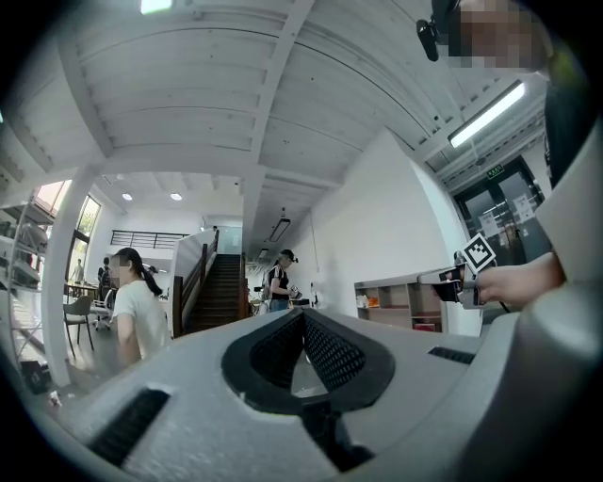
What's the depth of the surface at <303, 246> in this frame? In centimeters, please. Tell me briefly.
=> Its depth is about 315 cm.
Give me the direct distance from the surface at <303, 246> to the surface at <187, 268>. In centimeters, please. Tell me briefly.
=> Around 294 cm, point to point.
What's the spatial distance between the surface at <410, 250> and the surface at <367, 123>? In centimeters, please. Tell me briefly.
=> ~142 cm
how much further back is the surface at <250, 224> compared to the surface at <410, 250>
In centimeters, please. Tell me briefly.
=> It's 178 cm deeper.
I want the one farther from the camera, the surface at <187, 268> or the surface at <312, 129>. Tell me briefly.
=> Probably the surface at <187, 268>.
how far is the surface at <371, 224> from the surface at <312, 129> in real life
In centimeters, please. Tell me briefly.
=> It comes to 124 cm.
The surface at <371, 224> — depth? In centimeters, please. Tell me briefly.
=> The camera is 149 cm from the surface at <371, 224>.
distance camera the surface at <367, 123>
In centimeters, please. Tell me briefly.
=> It's 124 cm away.
